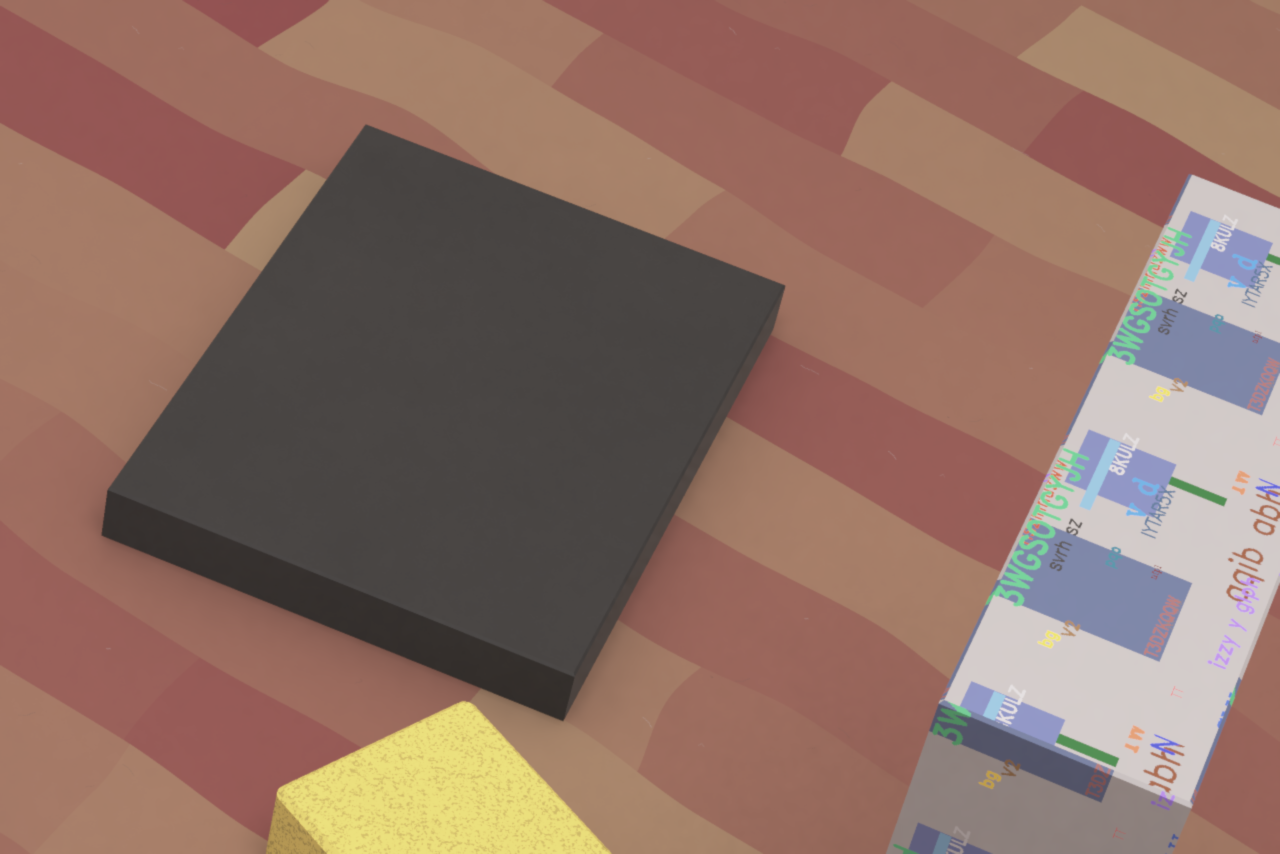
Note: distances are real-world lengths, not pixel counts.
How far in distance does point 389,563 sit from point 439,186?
0.175 metres

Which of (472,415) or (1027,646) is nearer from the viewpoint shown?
(1027,646)

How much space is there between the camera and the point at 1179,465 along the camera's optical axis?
2.883 ft

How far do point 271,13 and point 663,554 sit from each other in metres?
0.277

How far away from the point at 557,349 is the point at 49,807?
0.240 m

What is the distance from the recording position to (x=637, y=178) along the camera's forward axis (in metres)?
1.376

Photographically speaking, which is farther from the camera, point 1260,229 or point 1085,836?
point 1260,229

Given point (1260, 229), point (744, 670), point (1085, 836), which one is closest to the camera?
point (1085, 836)

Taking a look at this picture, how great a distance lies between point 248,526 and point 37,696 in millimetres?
82

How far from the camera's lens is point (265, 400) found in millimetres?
1233

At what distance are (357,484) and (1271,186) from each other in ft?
1.302

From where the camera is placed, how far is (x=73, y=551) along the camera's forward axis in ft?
3.943

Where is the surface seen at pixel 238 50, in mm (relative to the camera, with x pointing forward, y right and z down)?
(1386, -138, -130)

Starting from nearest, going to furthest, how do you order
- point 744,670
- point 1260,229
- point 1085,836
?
point 1085,836 → point 1260,229 → point 744,670

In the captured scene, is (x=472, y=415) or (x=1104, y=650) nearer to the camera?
(x=1104, y=650)

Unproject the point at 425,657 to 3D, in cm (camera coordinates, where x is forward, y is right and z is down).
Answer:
(119.1, -6.3, 6.8)

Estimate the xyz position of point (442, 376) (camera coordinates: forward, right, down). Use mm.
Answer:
(1255, -62, -16)

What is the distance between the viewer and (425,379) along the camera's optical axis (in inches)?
49.32

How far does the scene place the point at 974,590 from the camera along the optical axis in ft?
4.138

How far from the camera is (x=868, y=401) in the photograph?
1.316 m

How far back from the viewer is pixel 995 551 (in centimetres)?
127.6

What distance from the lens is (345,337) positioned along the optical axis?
1260 mm

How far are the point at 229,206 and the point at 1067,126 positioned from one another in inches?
12.30
